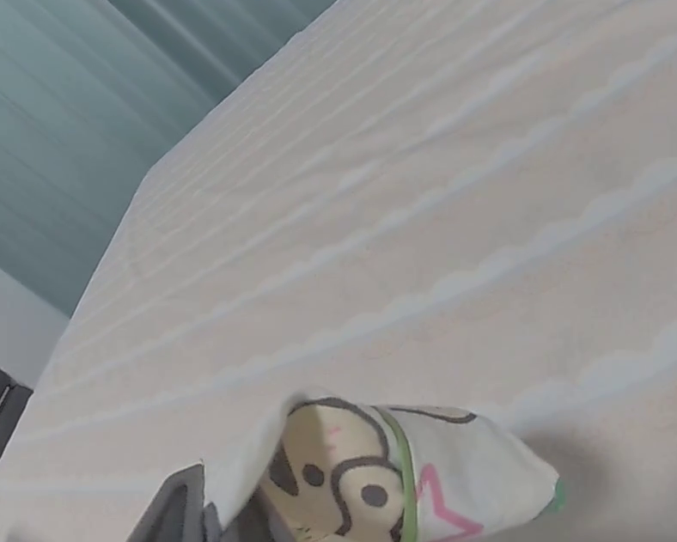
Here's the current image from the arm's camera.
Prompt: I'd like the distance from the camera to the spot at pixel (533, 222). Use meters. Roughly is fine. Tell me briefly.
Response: The camera is separated from the spot at pixel (533, 222) by 0.23 m.

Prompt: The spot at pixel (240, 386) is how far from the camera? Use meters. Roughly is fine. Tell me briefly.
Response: The spot at pixel (240, 386) lies at roughly 0.31 m from the camera.

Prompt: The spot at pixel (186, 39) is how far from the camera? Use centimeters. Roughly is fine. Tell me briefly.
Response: The estimated depth of the spot at pixel (186, 39) from the camera is 120 cm.

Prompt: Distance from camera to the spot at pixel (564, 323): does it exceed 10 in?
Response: No.

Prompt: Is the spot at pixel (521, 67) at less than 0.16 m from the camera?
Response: No.

